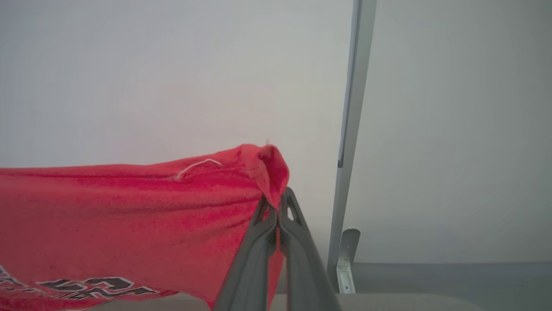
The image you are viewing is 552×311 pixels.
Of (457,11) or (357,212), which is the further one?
(357,212)

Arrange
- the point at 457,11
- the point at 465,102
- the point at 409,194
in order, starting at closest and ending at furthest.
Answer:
the point at 457,11 → the point at 465,102 → the point at 409,194

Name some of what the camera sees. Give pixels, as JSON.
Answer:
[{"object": "metal bracket", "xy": [345, 258]}, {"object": "pale upright post", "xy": [351, 108]}, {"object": "garment", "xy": [129, 207]}]

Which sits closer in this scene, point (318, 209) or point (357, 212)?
point (318, 209)

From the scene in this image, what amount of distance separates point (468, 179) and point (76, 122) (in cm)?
81.1

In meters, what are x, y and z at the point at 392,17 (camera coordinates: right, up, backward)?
(0.196, 0.229, -0.343)

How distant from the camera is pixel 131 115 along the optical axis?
1.149 ft

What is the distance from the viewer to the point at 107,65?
1.147 ft

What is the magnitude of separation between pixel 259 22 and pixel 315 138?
8.33 inches

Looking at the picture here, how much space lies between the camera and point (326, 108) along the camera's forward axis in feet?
1.260

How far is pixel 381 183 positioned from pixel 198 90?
443mm

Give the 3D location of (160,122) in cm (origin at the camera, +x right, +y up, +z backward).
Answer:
(-18.8, 5.4, -35.0)

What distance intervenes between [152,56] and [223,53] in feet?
0.388

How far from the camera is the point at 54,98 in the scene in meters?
0.365

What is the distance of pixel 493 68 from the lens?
1.223 ft

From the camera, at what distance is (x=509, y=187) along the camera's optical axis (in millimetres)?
486

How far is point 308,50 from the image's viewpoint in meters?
0.345

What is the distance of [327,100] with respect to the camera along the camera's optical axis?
379 millimetres
